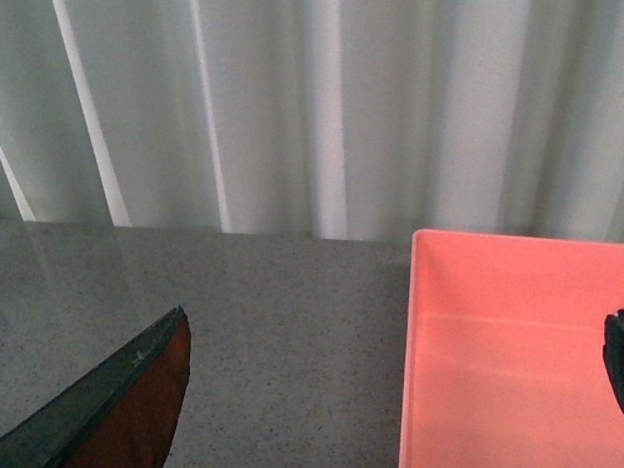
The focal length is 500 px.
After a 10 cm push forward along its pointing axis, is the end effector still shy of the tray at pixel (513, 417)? yes
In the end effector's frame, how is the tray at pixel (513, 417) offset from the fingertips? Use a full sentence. Using the gripper's own axes, the move from the fingertips to the tray at pixel (513, 417) is 5 in right, 12 in down and 8 in forward.
